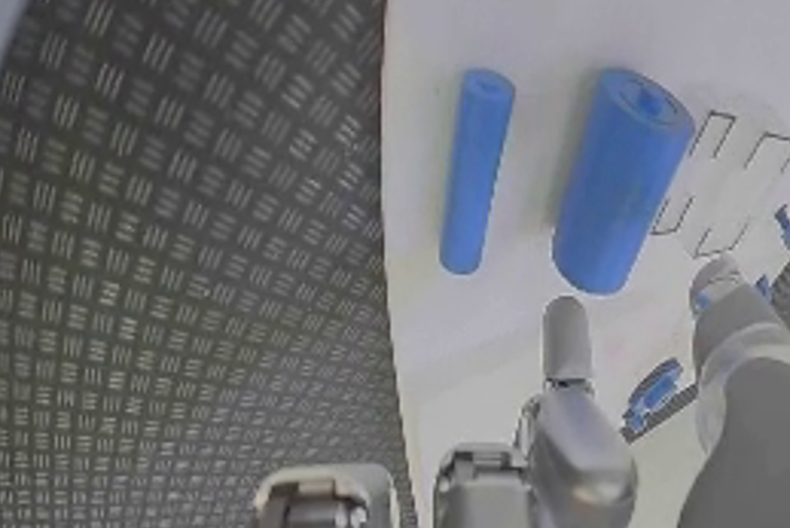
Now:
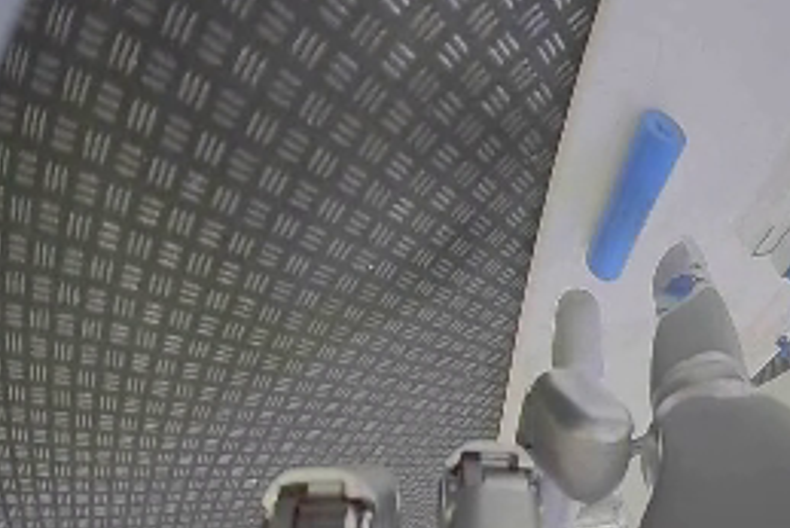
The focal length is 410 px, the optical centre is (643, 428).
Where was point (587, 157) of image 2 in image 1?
[420, 137]
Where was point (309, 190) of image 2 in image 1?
[138, 218]
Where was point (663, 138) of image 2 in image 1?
[487, 96]
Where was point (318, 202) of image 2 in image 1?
[149, 229]
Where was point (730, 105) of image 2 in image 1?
[585, 58]
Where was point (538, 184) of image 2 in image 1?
[374, 177]
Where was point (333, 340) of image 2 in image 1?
[195, 372]
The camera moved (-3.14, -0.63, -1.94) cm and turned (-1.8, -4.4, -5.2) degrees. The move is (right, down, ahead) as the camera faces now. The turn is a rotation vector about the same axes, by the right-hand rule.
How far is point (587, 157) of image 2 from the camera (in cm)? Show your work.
Same point in image 1: (420, 137)
Lens distortion: too large to triangulate
Estimated depth: about 11.5 cm
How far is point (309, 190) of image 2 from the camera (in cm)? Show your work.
Same point in image 1: (138, 218)
Lens distortion: too large to triangulate
Estimated depth: about 7.3 cm
